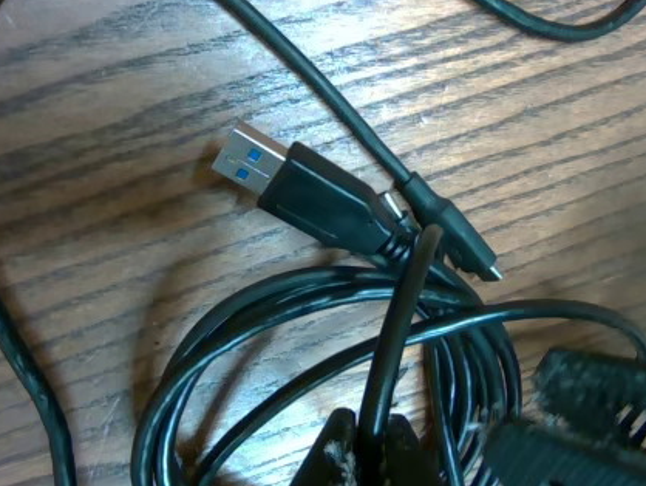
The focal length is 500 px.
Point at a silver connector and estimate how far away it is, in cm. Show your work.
Pixel: (249, 158)
Edges: (225, 144), (276, 173)
Apparent size = √((276 - 225)² + (173 - 144)²) = 59 px
True size ≈ 1.3 cm
Distance from the camera = focal length · true size / apparent size = 500 · 1.3 / 59 = 11.0 cm
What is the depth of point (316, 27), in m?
0.12
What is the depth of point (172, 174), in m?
0.12
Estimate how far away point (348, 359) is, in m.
0.14
